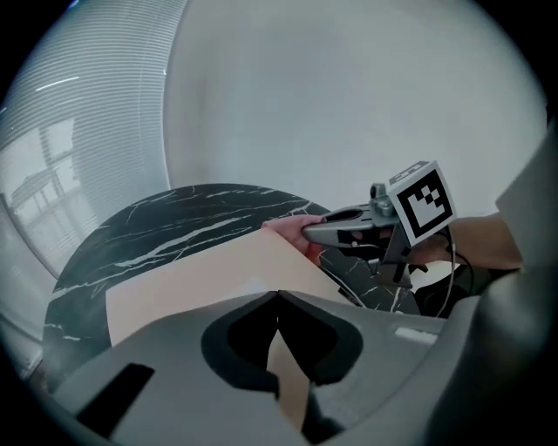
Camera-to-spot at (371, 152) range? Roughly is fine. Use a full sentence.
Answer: The range from the camera to the spot at (371, 152) is 19 in.
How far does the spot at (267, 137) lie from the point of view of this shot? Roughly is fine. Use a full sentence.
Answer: As far as I can tell, the spot at (267, 137) is 26 in from the camera.
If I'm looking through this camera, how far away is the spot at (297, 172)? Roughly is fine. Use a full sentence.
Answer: The spot at (297, 172) sits 27 in from the camera.
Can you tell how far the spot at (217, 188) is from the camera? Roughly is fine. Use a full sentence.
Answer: The z-distance from the camera to the spot at (217, 188) is 16 in.
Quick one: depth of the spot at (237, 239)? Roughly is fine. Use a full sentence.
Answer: As far as I can tell, the spot at (237, 239) is 7 in from the camera.
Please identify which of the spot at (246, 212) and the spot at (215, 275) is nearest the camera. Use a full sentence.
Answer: Of the spot at (215, 275) and the spot at (246, 212), the one nearer the lens is the spot at (215, 275).
